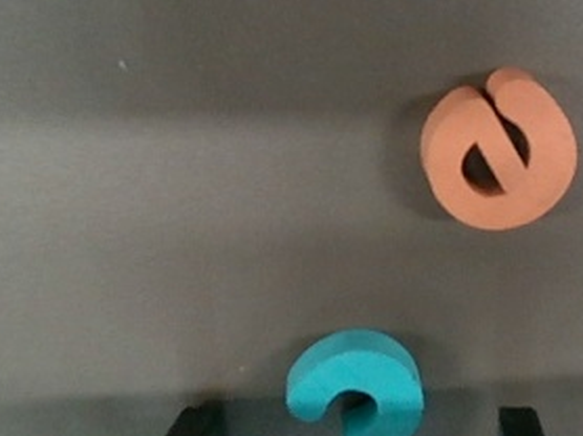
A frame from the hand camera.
Measured from the camera, the point at (1, 149) is one hundred forty-one millimetres away.
From the viewpoint of this photo, the point at (36, 271) is one hundred fifty millimetres away.
Between the point at (351, 393) and the point at (546, 15), the lens is nearest to the point at (546, 15).
The point at (577, 260) lies at roughly one hundred forty-seven millimetres from the camera.
